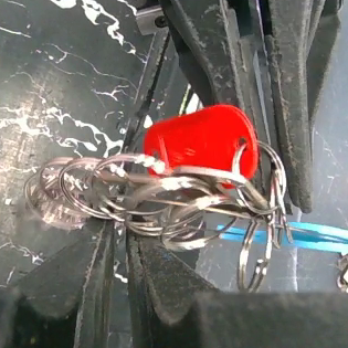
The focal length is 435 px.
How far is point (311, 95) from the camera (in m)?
0.135
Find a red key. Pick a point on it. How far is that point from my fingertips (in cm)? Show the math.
Where the fingertips would meet: at (115, 218), depth ≈ 14.9 cm
Red key: at (201, 138), depth ≈ 11.1 cm
Forward = object depth - fingertip depth = 11.1 - 14.9 = -3.8 cm
Right of the fingertips ≈ 2.2 cm
Down from the fingertips ≈ -2.5 cm
Distance = sqrt(forward^2 + right^2 + down^2) = sqrt((-3.8)^2 + 2.2^2 + (-2.5)^2) = 5.1 cm
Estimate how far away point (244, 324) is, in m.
0.032
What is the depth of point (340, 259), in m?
0.643
